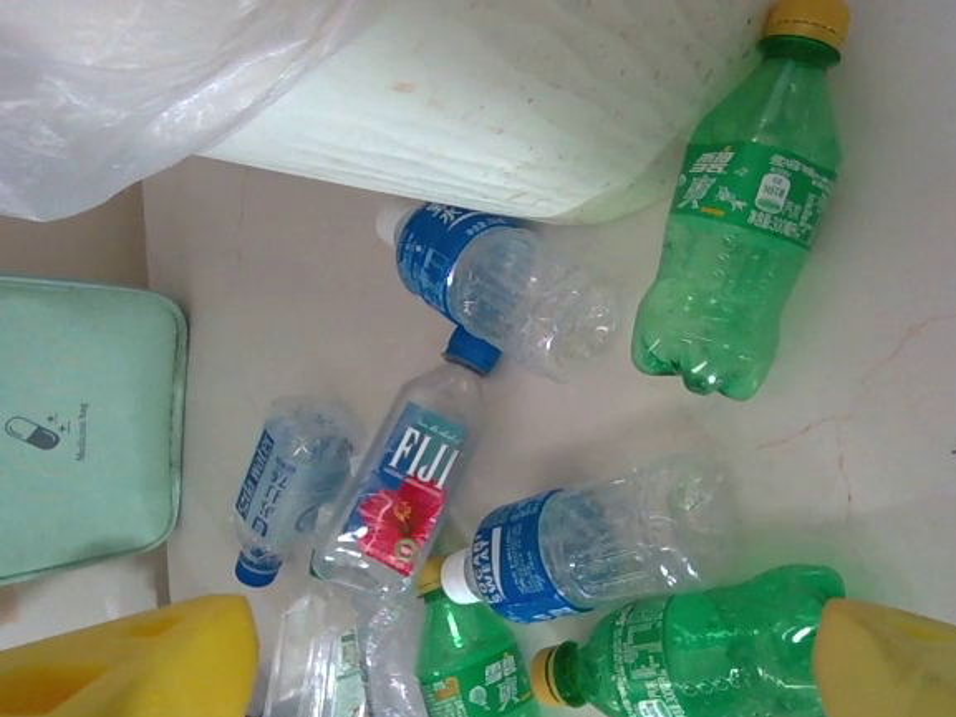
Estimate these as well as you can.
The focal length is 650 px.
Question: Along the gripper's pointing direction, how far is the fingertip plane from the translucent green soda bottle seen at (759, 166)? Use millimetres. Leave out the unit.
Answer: 190

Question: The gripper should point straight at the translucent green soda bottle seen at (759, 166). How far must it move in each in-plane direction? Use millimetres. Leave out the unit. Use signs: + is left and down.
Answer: (-85, -40)

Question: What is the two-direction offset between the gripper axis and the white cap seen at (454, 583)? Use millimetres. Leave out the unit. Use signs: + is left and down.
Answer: (44, 182)

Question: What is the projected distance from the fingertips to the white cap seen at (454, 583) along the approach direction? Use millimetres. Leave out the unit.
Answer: 207

